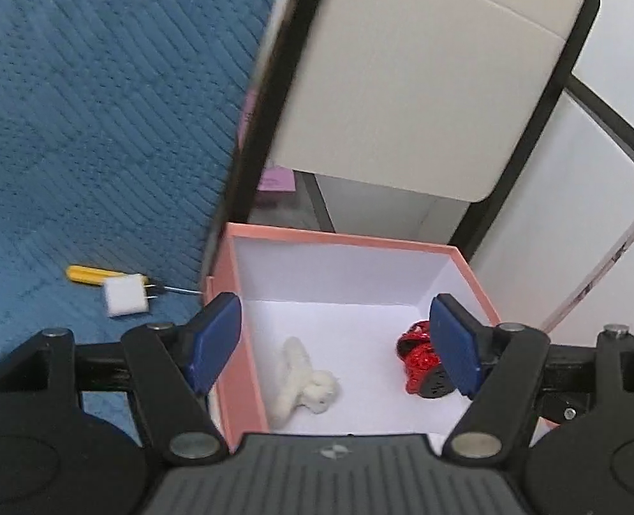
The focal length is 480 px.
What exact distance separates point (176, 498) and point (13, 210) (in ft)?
1.764

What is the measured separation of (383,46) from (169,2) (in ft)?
0.701

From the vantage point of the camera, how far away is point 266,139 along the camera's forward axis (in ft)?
1.562

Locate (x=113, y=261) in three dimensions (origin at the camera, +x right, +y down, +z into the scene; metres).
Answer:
(-0.246, 0.011, 0.542)

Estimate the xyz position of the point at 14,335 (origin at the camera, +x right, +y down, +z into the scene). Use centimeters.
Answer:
(-33.1, 9.6, 44.2)

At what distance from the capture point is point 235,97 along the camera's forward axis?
43.2cm

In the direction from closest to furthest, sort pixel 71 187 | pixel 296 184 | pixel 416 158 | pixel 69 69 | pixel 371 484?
pixel 371 484, pixel 69 69, pixel 71 187, pixel 416 158, pixel 296 184

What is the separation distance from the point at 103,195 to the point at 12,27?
0.208 m

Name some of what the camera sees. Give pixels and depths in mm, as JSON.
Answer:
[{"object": "white plug", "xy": [124, 298], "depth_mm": 510}, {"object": "pink box", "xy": [242, 384], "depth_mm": 403}, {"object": "blue blanket", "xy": [83, 80], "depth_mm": 393}]

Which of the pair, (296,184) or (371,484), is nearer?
(371,484)

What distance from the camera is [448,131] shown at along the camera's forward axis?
1.724 feet

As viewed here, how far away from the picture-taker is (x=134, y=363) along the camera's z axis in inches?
3.42

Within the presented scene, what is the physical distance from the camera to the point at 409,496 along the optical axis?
54 millimetres

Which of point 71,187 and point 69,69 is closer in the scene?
point 69,69

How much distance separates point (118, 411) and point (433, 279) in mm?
452

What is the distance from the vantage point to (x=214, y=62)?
0.409 m

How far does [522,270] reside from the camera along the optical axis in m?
0.660

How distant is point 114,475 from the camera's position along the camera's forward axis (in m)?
0.055
